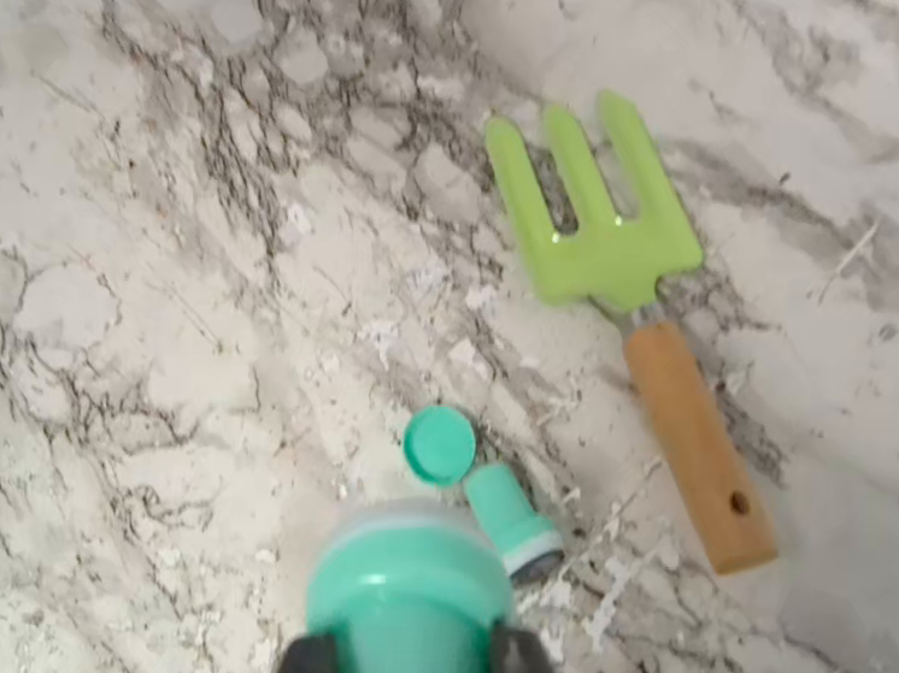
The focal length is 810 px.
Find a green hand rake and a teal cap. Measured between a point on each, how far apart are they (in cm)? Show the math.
Green hand rake: at (606, 264), depth ≈ 32.2 cm
Teal cap: at (438, 438), depth ≈ 29.5 cm
Gap across the image ≈ 9.0 cm
Depth gap = 32.2 - 29.5 = 2.7 cm
Distance = √(gap across the image² + depth gap²) = √(9.0² + 2.7²) = 9.4 cm
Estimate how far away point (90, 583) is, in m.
0.280
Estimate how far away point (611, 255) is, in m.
0.324
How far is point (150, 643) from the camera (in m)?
0.271
